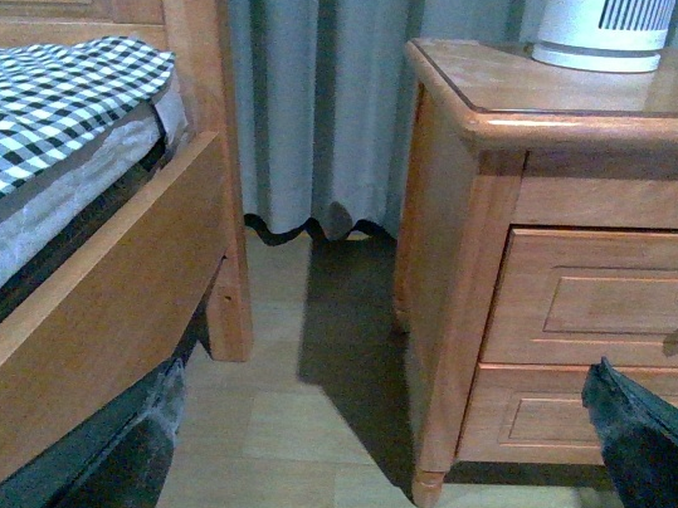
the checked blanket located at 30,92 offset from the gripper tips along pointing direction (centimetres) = 32.0
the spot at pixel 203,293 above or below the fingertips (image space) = above
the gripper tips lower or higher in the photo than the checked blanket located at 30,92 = lower
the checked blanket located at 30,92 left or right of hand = left
